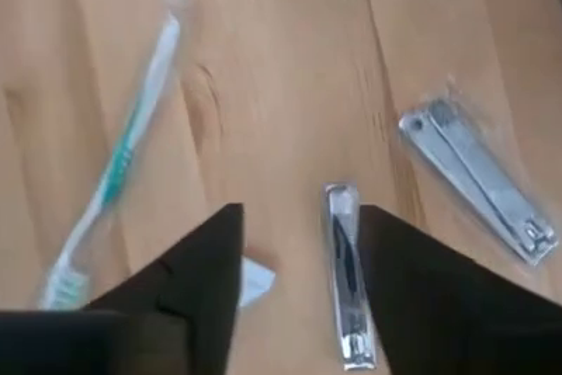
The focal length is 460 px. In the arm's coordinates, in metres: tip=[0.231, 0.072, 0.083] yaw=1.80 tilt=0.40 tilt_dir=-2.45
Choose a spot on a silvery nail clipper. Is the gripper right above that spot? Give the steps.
Silvery nail clipper: at (343, 278)
Where the gripper would land: (329, 180)
Offset right in the image: about 0.007 m
Offset up in the image: about -0.044 m
Image right, in the arm's axes = (cos(yaw), sin(yaw)) = (cos(1.80), sin(1.80)) = (-0.227, 0.974)
Image up, in the arm's axes = (-sin(yaw), cos(yaw)) = (-0.974, -0.227)
Move = offset right * image right + offset up * image up = 0.007 * (-0.227, 0.974) + (-0.044) * (-0.974, -0.227) = (0.041, 0.017) m
Goal = tip + move = (0.231, 0.072) + (0.041, 0.017) = (0.272, 0.089) m
Length of the move = sqrt(0.041^2 + 0.017^2) = 0.044 m
Lined up (within 0.02 m)? 0.044 >= 0.02, so no
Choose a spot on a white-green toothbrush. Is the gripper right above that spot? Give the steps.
White-green toothbrush: at (122, 162)
Where the gripper would land: (329, 180)
Offset right in the image: about -0.099 m
Offset up in the image: about 0.008 m
Image right, in the arm's axes = (cos(yaw), sin(yaw)) = (cos(1.80), sin(1.80)) = (-0.227, 0.974)
Image up, in the arm's axes = (-sin(yaw), cos(yaw)) = (-0.974, -0.227)
Move = offset right * image right + offset up * image up = -0.099 * (-0.227, 0.974) + 0.008 * (-0.974, -0.227) = (0.015, -0.098) m
Goal = tip + move = (0.231, 0.072) + (0.015, -0.098) = (0.246, -0.026) m
Length of the move = sqrt(0.015^2 + (-0.098)^2) = 0.099 m
Lined up (within 0.02 m)? 0.099 >= 0.02, so no
